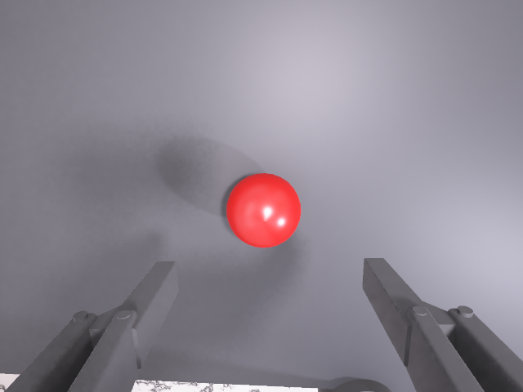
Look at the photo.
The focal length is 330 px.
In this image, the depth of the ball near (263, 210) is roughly 26.2 cm.
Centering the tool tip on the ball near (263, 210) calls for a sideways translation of 0.4 cm to the left.
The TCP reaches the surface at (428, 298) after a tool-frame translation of 17.6 cm to the right, 12.3 cm down and 17.6 cm forward.
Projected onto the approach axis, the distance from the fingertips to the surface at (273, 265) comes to 17.2 cm.
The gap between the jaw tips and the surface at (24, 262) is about 31.4 cm.
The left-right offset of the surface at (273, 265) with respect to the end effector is 0.6 cm to the right.
